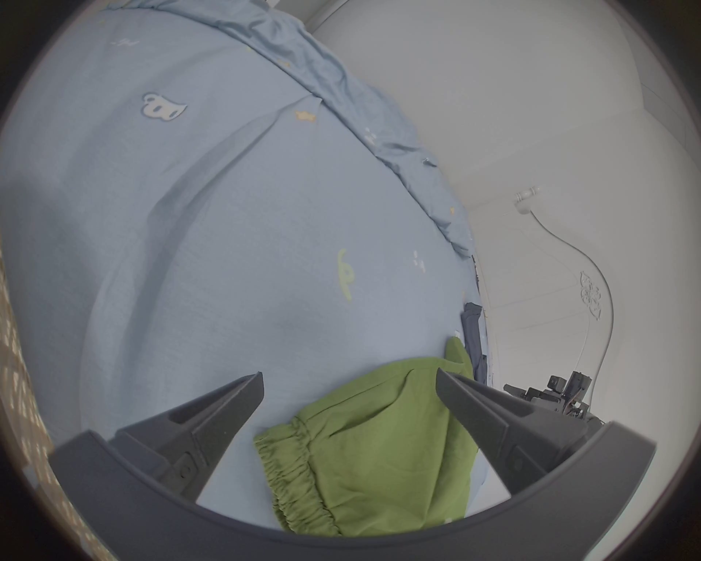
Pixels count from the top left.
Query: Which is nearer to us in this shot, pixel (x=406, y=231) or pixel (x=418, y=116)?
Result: pixel (x=406, y=231)
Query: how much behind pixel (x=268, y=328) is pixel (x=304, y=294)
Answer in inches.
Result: 1.1in
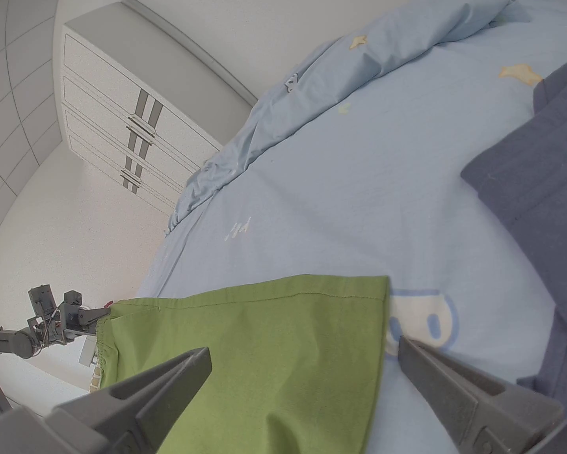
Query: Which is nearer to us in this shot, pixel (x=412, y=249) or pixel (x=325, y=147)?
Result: pixel (x=412, y=249)
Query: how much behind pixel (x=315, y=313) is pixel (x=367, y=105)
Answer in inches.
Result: 4.8in
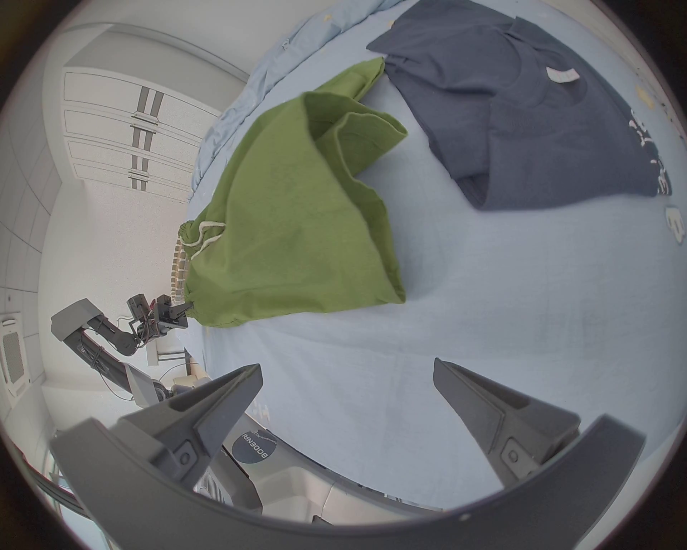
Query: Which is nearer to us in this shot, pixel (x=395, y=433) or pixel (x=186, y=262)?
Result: pixel (x=395, y=433)
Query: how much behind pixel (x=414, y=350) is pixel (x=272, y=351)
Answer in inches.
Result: 4.2in
